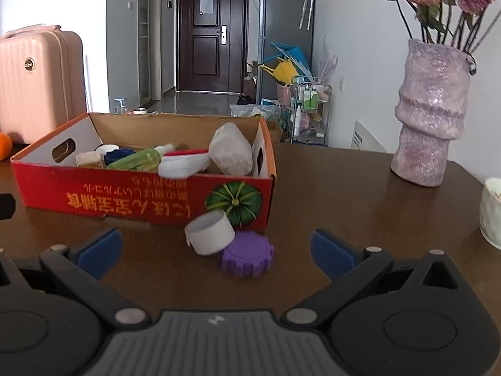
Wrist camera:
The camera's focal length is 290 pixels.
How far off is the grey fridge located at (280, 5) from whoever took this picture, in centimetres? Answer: 258.7
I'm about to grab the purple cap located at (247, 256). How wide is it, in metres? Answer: 0.049
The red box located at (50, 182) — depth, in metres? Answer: 0.312
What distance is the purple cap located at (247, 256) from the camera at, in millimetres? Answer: 260
